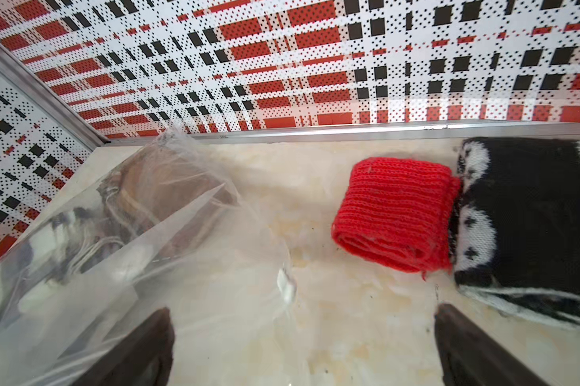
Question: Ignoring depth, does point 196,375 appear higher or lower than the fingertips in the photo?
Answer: lower

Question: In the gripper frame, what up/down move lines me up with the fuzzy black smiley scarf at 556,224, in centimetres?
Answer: 5.0 down

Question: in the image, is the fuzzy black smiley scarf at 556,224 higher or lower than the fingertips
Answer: higher

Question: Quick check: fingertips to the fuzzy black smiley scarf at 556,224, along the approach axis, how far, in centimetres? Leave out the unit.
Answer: 13.2

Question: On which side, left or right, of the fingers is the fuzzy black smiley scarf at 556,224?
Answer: right

